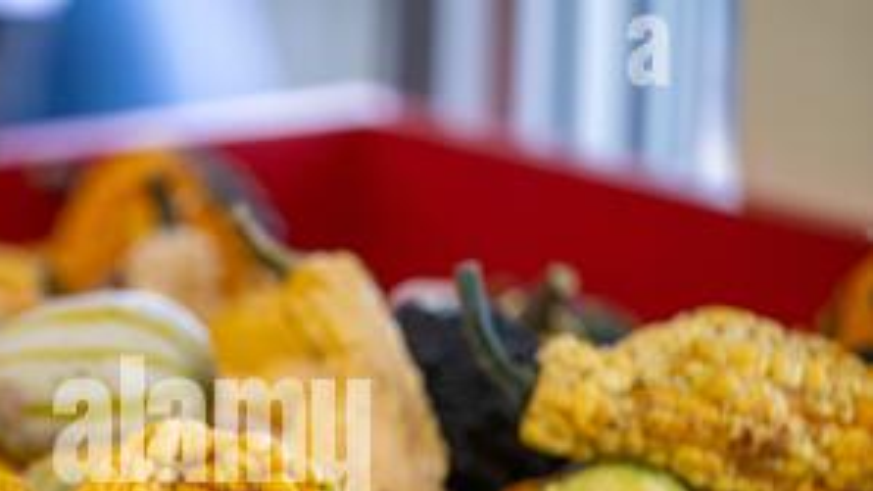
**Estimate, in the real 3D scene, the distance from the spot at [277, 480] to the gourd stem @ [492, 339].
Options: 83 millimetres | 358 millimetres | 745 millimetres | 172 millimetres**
172 millimetres

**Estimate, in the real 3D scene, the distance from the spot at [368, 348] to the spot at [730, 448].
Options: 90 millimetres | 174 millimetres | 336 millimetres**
174 millimetres

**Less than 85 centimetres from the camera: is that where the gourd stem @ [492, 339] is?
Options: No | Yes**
No

